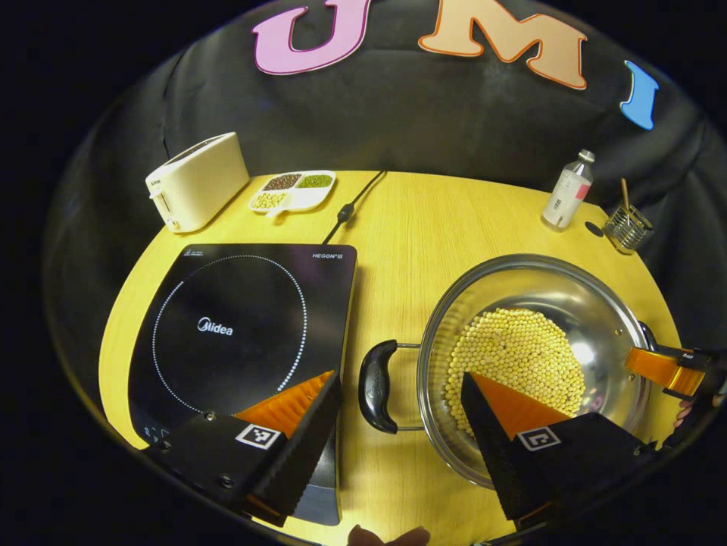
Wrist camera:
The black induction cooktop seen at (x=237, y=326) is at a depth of 20.4 cm.
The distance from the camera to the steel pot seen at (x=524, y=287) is 21.6 cm.
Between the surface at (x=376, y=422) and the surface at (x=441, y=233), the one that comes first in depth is the surface at (x=376, y=422).
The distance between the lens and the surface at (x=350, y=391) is 20.5 cm.
